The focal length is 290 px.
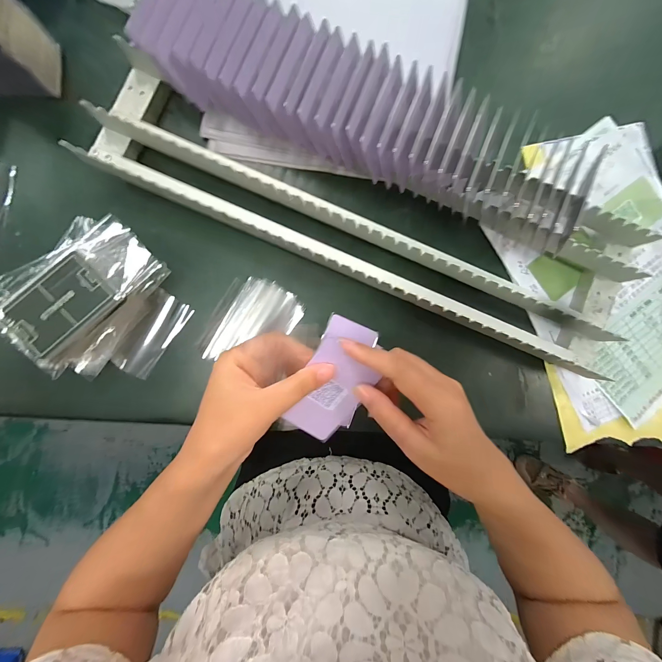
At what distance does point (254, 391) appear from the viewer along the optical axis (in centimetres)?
20.9

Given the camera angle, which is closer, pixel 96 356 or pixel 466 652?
pixel 466 652

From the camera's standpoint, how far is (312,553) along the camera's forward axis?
22.6cm

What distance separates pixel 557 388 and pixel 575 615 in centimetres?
20.2

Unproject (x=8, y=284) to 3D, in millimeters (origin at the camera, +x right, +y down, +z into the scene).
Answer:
(-280, -40, 248)

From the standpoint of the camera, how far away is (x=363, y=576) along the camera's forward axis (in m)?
0.224

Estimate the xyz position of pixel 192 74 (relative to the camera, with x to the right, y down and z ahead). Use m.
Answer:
(-0.118, -0.218, 0.242)

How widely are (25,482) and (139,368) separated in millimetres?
1196

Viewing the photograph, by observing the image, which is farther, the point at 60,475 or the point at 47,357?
the point at 60,475

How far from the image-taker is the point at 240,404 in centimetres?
20.7

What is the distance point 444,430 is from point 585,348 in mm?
229

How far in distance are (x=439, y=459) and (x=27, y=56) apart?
51.1cm

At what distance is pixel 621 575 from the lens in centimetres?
116.3

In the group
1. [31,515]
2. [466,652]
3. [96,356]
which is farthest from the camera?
[31,515]

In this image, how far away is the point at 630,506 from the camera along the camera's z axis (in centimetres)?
108.2

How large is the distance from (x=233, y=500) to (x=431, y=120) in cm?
53.9

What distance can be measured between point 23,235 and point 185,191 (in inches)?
7.44

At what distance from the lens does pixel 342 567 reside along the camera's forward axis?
0.222m

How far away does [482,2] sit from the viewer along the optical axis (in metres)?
0.324

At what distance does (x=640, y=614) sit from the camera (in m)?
1.088

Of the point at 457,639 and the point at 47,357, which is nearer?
the point at 457,639

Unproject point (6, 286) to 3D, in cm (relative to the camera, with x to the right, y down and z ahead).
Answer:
(-28.3, -3.9, 24.8)

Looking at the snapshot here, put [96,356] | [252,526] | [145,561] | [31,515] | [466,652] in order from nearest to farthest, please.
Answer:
[466,652]
[145,561]
[96,356]
[252,526]
[31,515]
